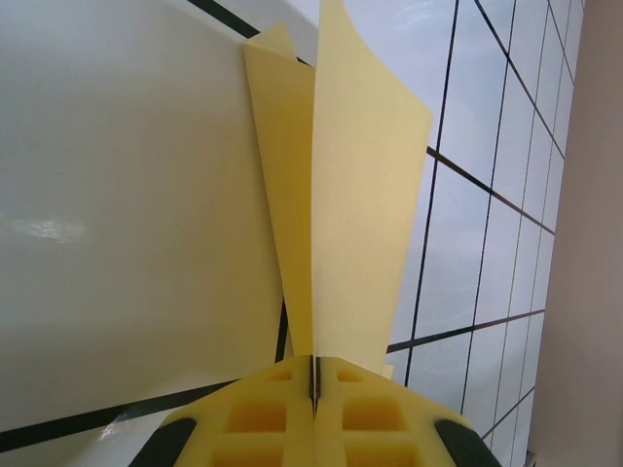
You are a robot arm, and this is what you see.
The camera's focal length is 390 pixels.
How far off is the spot at (55, 61) from whoever took this picture?
=> Around 7.3 cm.
Work out how far the spot at (462, 46) is from the camera's viewpoint.
=> Around 21.6 cm.
What distance is the spot at (298, 246) from the camera at?
=> Around 12.4 cm.
distance from camera to the spot at (470, 191)?
=> Around 24.8 cm.
Could you estimate how far the spot at (469, 238) is from the camera?
=> Around 25.5 cm.
